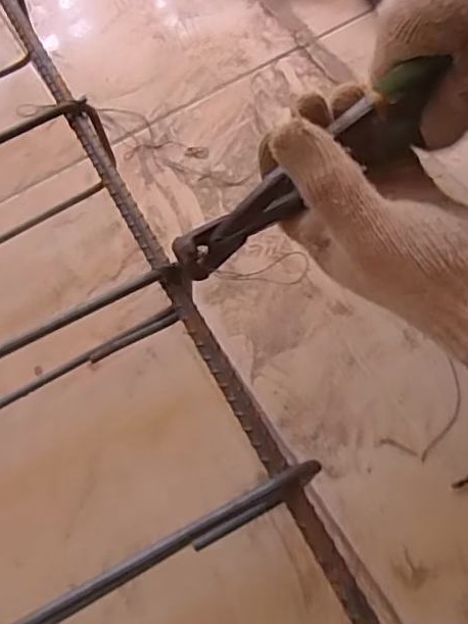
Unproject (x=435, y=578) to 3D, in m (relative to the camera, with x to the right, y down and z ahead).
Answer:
(0.128, 0.170, 0.417)

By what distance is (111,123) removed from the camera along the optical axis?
530 mm

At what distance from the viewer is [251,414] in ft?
1.036

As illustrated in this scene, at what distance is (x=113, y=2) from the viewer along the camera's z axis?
577 millimetres

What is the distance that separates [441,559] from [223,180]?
1.077 ft

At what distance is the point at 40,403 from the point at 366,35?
0.458m

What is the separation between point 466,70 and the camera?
280mm

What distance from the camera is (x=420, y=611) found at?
410mm

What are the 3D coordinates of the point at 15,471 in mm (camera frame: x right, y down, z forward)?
(-162, 113, 427)

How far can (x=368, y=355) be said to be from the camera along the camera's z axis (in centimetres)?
46.0

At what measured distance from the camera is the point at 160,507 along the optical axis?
1.386 ft

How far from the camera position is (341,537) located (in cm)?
42.3

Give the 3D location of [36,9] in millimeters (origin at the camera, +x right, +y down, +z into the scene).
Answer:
(-209, -319, 568)

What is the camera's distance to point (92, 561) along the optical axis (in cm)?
40.7
